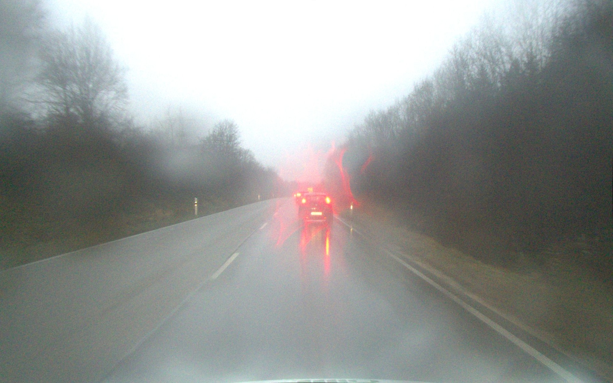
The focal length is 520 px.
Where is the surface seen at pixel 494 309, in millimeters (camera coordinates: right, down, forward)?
(2508, 1581, 7088)

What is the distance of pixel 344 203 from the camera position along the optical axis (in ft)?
102

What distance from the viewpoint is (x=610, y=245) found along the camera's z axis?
11.7 meters

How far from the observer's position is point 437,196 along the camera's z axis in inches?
958

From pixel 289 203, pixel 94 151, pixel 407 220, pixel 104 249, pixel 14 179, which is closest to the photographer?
pixel 104 249

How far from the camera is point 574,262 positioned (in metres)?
13.9

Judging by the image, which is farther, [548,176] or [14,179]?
[14,179]

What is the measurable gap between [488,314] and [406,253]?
22.4 ft

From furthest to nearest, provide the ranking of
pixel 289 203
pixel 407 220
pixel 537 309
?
pixel 289 203 → pixel 407 220 → pixel 537 309

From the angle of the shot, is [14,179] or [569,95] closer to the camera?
[569,95]

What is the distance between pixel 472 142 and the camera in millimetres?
21852

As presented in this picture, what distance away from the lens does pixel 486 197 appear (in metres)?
19.9

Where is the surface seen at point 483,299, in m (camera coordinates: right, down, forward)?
(2.58, 1.60, 7.76)

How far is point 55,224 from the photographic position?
725 inches

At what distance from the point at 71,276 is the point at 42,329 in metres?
3.66

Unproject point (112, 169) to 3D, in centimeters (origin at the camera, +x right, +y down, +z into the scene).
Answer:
(-1119, -99, 2905)

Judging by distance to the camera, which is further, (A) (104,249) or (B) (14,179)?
(B) (14,179)

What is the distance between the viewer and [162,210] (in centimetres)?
3189

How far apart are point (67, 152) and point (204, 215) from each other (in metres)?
9.40

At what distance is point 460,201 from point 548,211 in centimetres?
461

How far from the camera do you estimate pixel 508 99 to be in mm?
19934

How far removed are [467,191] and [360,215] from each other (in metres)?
11.1

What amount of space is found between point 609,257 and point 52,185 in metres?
20.6
